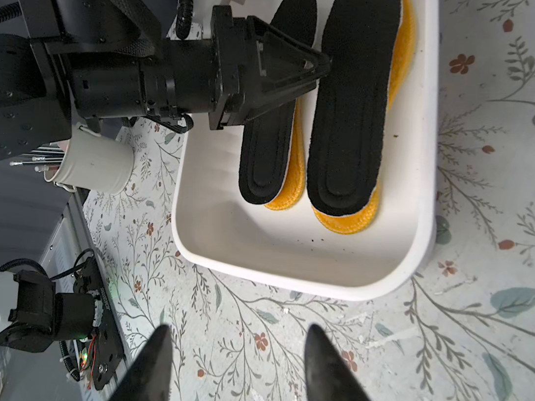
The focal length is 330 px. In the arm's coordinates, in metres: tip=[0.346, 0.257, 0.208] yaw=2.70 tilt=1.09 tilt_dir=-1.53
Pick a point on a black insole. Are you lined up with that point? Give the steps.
Black insole: pixel (361, 28)
Going straight down, the gripper lands at: (431, 333)
Offset right in the picture ≈ 0.001 m
Offset up in the picture ≈ 0.233 m
Picture right, in the arm's axes = (cos(yaw), sin(yaw)) = (cos(2.70), sin(2.70)) = (-0.904, 0.427)
Picture up, in the arm's axes = (-sin(yaw), cos(yaw)) = (-0.427, -0.904)
Move = offset right × picture right + offset up × picture up = 0.001 × (-0.904, 0.427) + 0.233 × (-0.427, -0.904) = (-0.100, -0.210) m
Target = tip + move = (0.346, 0.257) + (-0.100, -0.210) = (0.246, 0.047) m
Length of the move = √((-0.100)² + (-0.210)²) = 0.233 m
Lined up (within 0.02 m)? 0.233 ≥ 0.02, so no
